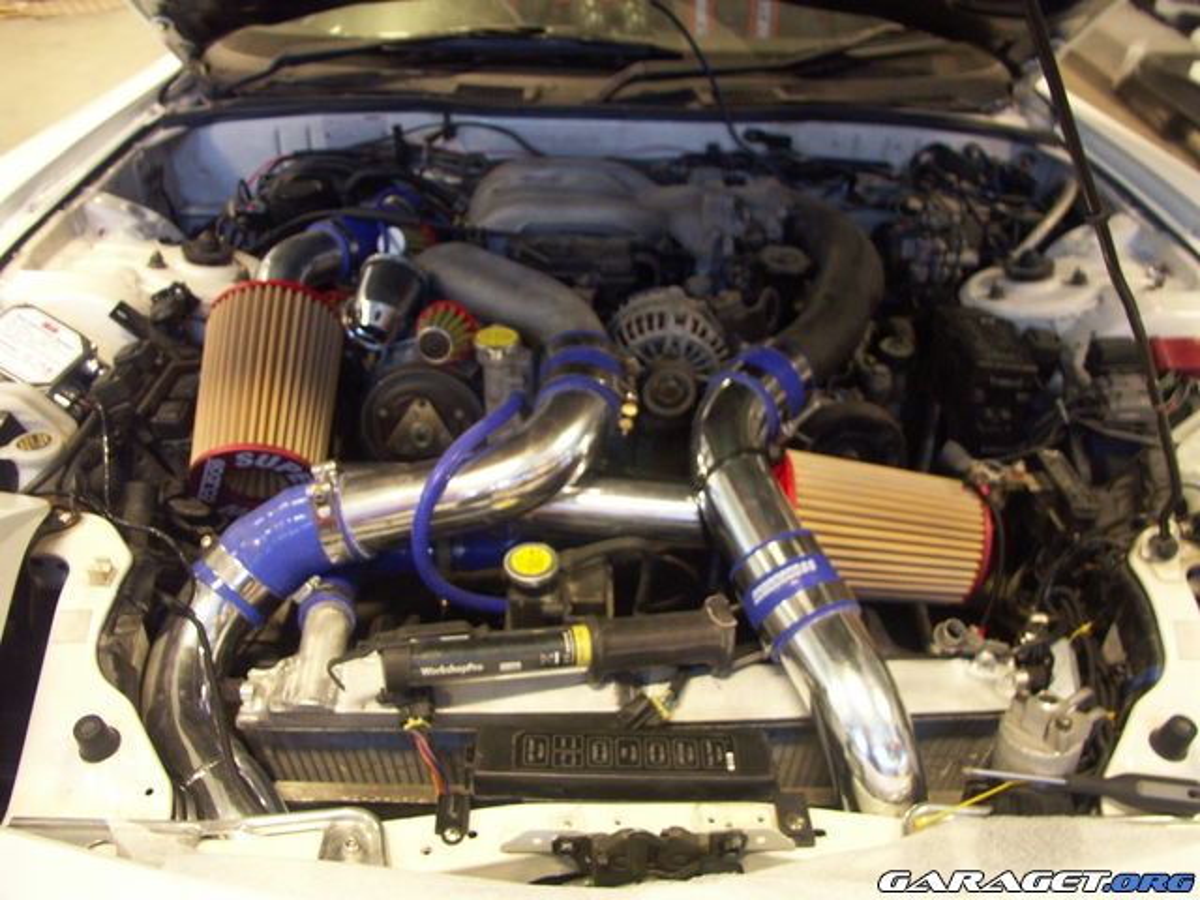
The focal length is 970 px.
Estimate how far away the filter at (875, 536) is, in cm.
103.0
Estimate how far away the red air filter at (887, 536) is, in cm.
103.0
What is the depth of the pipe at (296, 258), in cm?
115.5
